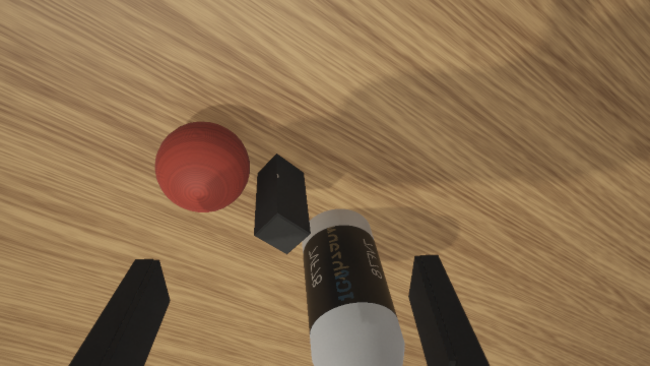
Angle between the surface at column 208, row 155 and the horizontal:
49 degrees
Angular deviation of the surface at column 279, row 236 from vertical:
90 degrees
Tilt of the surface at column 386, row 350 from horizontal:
69 degrees
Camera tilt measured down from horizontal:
55 degrees
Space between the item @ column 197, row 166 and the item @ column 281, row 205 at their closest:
8 millimetres
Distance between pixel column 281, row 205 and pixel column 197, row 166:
40 millimetres
